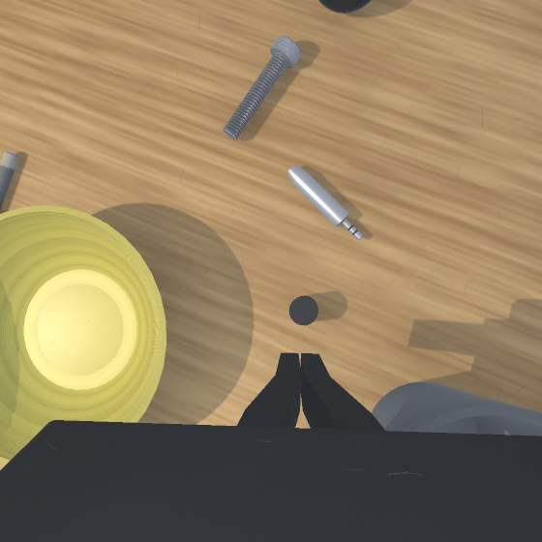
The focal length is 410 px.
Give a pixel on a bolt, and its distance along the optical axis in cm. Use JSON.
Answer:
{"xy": [263, 84], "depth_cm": 22.6}

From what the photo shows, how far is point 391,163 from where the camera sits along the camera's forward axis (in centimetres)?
22.9

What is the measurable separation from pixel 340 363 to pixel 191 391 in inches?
3.36

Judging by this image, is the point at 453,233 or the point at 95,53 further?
the point at 95,53

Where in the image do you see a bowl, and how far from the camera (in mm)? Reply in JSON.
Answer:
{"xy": [74, 324], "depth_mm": 240}

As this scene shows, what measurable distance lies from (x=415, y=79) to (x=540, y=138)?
0.240 feet

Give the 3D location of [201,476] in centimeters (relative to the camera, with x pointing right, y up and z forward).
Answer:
(-1.2, -3.5, 7.0)

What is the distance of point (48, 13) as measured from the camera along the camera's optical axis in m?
0.254

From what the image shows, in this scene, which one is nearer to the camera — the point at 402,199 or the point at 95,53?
the point at 402,199

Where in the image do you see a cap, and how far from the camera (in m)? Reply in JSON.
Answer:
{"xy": [303, 311], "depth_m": 0.214}

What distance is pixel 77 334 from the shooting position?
0.239 m

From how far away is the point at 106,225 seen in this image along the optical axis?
0.202 metres

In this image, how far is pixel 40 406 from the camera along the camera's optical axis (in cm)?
23.0

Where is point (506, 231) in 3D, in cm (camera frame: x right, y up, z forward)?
(12.5, 2.1, 22.1)

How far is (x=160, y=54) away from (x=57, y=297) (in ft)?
0.509

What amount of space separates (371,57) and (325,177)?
0.072m

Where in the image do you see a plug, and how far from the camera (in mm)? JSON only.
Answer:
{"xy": [321, 199], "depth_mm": 222}

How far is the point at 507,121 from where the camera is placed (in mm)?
223

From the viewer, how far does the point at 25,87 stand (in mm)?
254

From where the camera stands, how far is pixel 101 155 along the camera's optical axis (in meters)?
0.247
